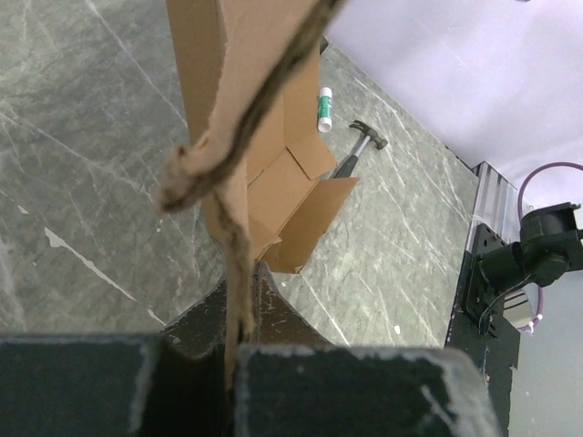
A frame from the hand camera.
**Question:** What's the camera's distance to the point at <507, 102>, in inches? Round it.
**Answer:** I'd say 29 inches.

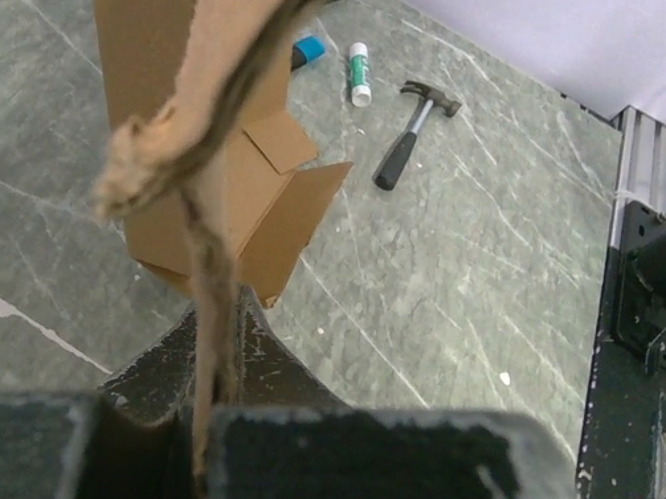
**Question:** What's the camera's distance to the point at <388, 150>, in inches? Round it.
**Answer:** I'd say 23 inches.

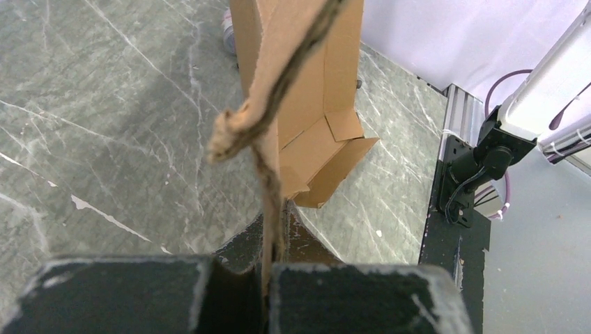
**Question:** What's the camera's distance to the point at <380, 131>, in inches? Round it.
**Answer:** I'd say 22 inches.

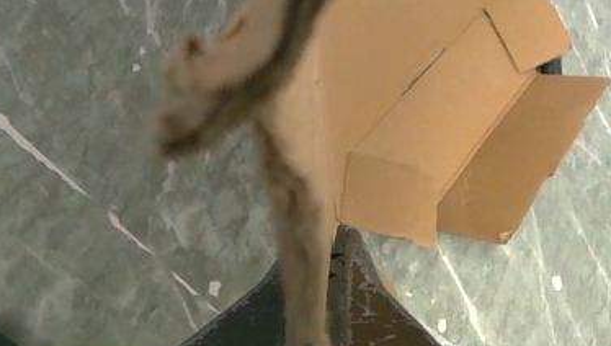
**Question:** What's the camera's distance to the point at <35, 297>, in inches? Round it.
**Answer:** I'd say 13 inches.

